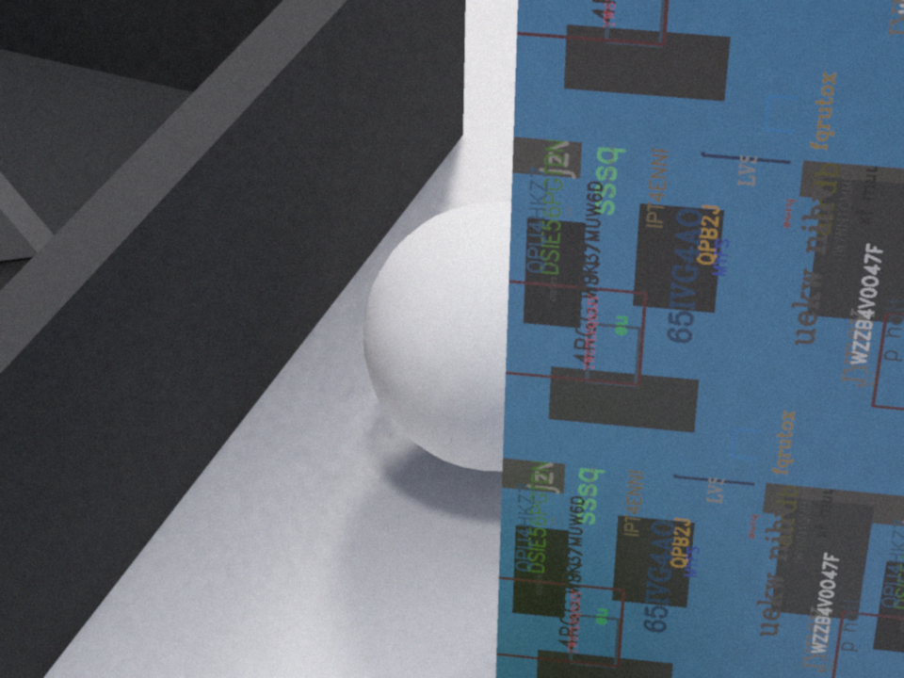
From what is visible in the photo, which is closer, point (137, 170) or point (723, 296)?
point (723, 296)

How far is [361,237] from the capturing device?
577 millimetres

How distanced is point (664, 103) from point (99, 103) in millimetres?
330

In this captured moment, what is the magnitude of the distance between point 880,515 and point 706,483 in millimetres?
27

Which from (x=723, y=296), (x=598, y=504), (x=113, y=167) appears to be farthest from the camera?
(x=113, y=167)

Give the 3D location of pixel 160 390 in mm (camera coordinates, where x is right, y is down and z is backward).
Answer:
(-59, 10, -488)

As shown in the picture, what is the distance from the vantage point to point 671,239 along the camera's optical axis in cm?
34.4

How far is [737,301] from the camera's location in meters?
0.35

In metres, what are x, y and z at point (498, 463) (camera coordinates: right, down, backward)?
(0.010, 0.026, -0.502)

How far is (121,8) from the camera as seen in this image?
0.64 m

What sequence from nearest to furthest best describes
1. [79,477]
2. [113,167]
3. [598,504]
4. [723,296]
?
[723,296] < [598,504] < [79,477] < [113,167]

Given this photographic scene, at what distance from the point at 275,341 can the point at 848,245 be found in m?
0.22

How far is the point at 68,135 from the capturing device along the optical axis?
62.4cm

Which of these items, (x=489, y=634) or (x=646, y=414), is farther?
(x=489, y=634)

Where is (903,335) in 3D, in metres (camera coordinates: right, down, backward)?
(0.065, 0.000, -0.348)

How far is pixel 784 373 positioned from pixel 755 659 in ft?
0.19

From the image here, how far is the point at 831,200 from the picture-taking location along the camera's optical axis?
13.25 inches

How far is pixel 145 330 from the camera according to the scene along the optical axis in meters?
0.47

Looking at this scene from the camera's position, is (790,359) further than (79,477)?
No

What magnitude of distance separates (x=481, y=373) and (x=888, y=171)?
164 millimetres

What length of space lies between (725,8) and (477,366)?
17.3cm

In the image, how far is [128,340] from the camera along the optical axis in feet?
1.54

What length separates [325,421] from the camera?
1.752ft
